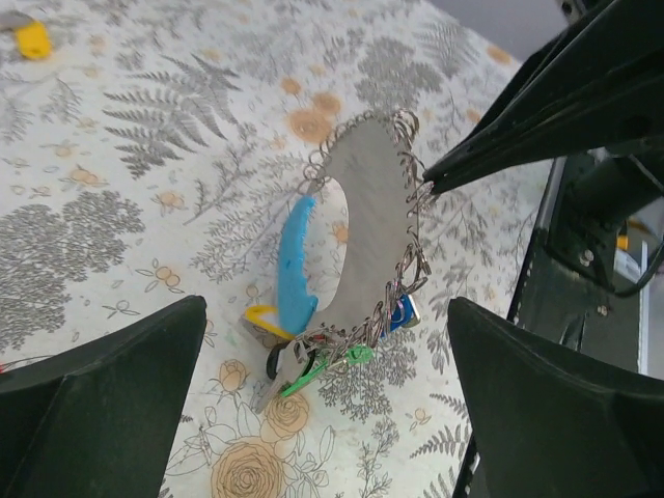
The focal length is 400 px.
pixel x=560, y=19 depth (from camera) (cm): 58
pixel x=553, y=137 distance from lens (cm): 14
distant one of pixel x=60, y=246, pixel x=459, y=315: pixel x=60, y=246
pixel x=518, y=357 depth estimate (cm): 9
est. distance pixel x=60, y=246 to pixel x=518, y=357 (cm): 26
